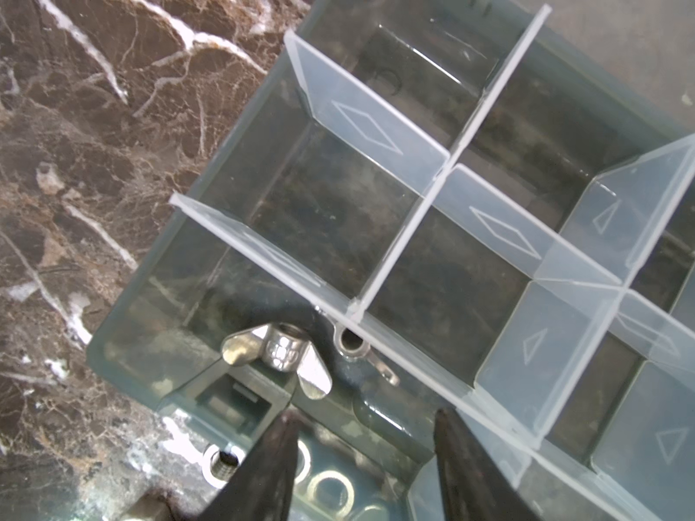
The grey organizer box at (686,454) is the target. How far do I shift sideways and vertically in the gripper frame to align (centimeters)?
13.3 centimeters to the right and 3.5 centimeters down

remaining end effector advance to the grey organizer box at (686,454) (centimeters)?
approx. 1.0 centimeters

